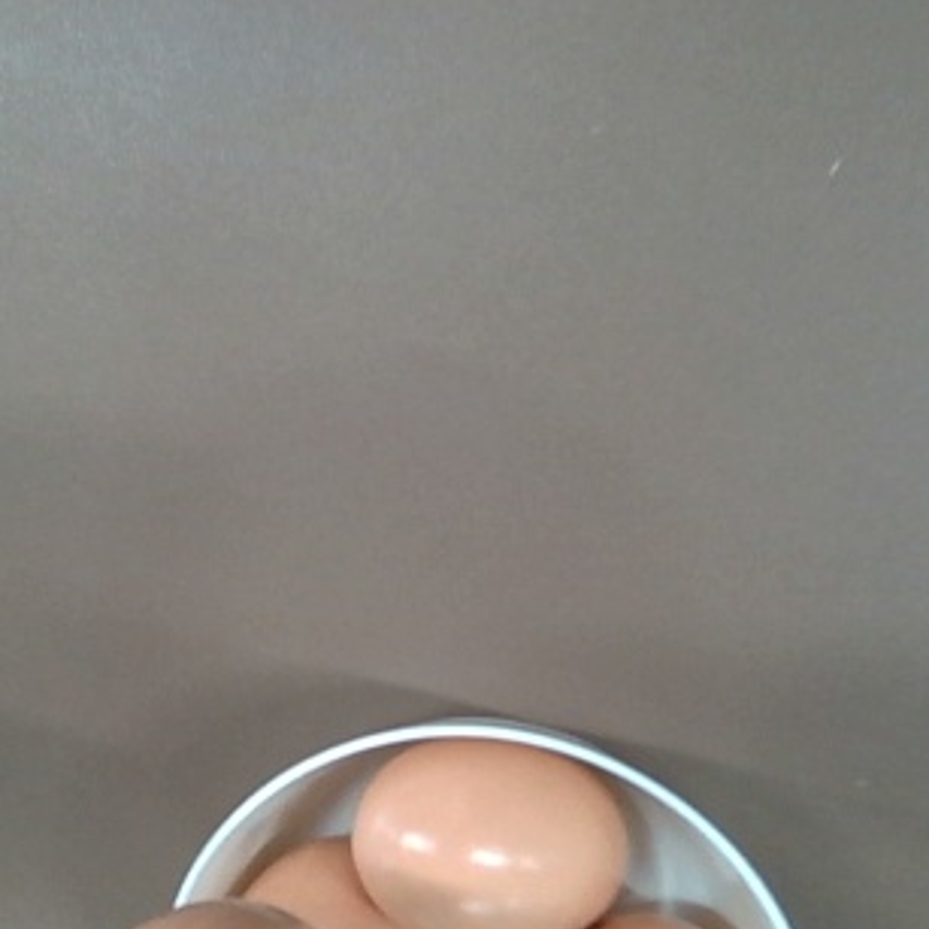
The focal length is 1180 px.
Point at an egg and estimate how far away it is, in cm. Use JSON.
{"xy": [488, 845], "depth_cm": 20.8}
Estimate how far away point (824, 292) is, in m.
0.222
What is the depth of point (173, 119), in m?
0.241
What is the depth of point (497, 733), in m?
0.209
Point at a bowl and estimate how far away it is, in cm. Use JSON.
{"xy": [685, 873], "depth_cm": 22.9}
